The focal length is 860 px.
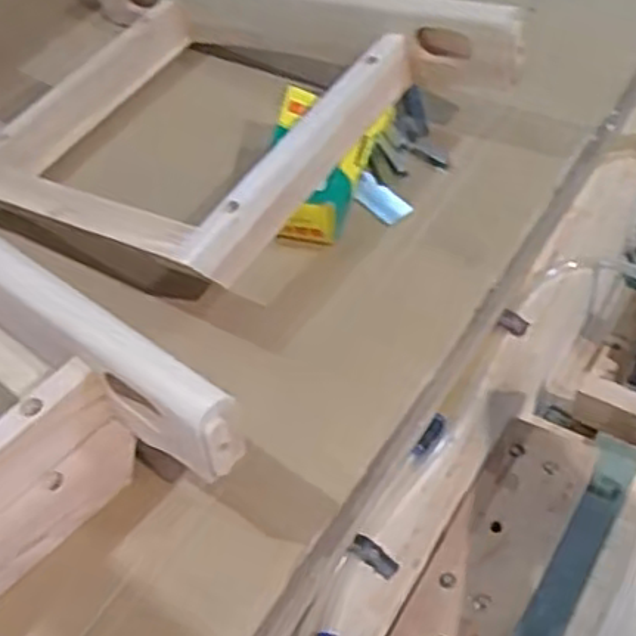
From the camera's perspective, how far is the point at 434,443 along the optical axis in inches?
26.47

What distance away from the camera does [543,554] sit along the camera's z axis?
2.049 ft

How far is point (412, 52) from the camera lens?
73.9cm

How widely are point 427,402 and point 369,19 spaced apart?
0.35m

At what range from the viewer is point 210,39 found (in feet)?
2.98

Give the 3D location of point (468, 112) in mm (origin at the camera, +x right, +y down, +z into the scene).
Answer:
(141, -190, 800)

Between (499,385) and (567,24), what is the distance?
397mm

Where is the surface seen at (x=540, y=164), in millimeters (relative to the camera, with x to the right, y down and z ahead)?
(194, -134, 740)

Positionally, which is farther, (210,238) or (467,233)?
(467,233)

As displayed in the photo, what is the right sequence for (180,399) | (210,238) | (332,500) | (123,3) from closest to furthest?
(180,399) → (332,500) → (210,238) → (123,3)

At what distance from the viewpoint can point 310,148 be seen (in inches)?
26.54

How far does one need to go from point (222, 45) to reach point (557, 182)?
38.6cm

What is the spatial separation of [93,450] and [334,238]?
259mm

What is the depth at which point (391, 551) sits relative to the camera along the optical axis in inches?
24.63

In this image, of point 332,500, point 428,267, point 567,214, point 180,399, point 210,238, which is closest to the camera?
point 180,399

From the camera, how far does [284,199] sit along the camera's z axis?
2.193 ft

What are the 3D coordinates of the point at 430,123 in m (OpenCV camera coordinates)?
(0.103, -0.177, 0.788)

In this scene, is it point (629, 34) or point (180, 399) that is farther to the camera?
point (629, 34)

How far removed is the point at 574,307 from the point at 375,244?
21.3 cm

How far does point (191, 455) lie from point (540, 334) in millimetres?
354

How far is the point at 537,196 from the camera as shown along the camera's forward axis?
714 mm

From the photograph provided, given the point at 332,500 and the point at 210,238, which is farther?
the point at 210,238

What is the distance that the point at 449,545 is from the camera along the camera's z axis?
0.64 metres
